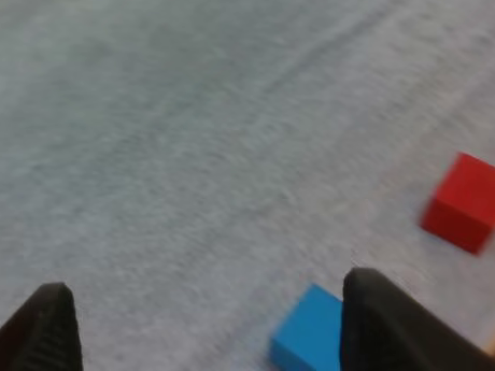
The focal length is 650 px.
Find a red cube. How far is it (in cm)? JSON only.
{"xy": [465, 203], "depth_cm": 38.6}
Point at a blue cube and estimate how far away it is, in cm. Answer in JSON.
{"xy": [309, 330], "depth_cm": 34.9}
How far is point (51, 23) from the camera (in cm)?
56.9
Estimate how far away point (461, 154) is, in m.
0.405
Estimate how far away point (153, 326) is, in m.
0.400
